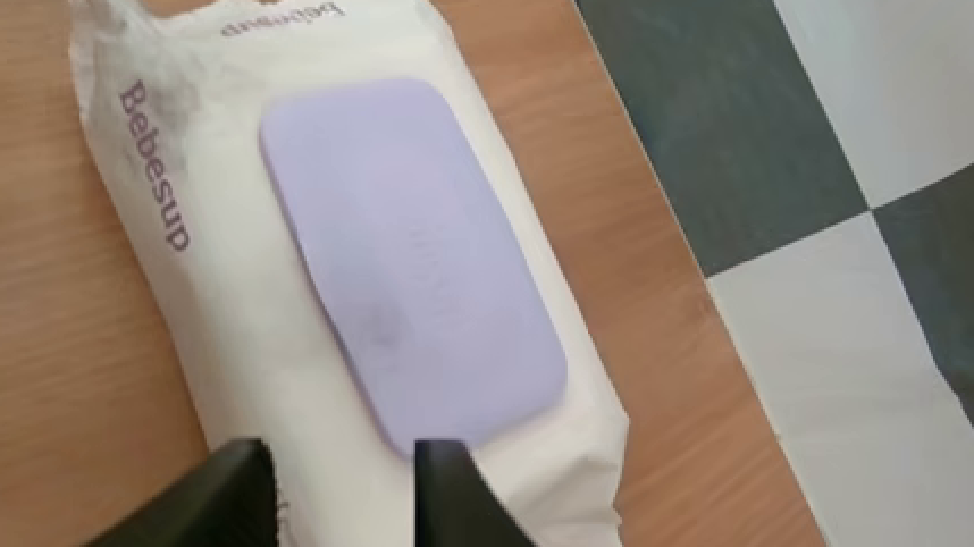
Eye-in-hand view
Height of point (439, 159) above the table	8.1 cm
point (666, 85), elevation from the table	2.1 cm
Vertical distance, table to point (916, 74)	12.7 cm
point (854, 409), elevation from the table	4.0 cm
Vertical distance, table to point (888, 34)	12.3 cm
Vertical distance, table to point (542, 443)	7.4 cm
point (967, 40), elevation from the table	15.0 cm
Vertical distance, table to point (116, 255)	0.0 cm
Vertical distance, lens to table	29.4 cm
